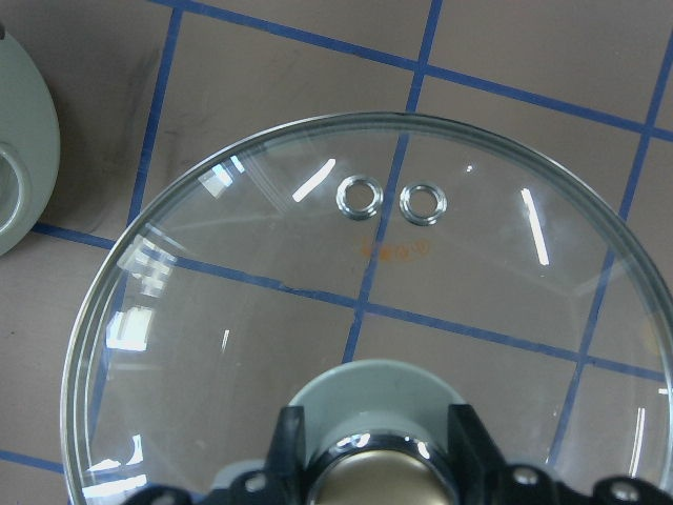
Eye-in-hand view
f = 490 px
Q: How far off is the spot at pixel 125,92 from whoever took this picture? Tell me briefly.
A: About 46.0 centimeters.
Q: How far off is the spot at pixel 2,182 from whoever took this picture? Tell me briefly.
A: About 40.4 centimeters.
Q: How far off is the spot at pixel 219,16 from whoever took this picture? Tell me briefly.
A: About 45.6 centimeters.
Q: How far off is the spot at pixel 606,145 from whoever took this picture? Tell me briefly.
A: About 47.8 centimeters.
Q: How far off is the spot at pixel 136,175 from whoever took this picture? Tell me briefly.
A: About 46.8 centimeters.
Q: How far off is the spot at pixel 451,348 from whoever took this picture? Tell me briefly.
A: About 49.4 centimeters.
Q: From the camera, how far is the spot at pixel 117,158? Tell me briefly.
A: Looks like 46.6 centimeters.
